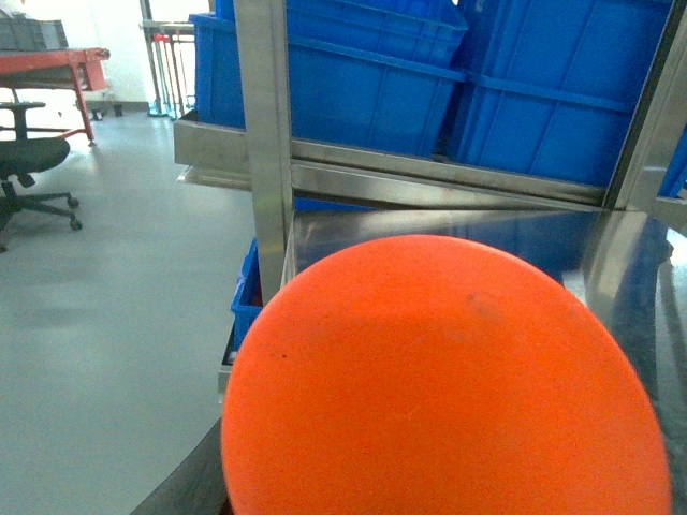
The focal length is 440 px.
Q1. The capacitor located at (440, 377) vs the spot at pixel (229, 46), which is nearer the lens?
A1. The capacitor located at (440, 377)

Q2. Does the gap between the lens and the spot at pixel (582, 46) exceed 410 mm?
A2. Yes

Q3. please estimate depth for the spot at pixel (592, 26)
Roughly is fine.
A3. 681 mm

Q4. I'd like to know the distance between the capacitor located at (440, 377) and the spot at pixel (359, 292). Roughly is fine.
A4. 19 mm

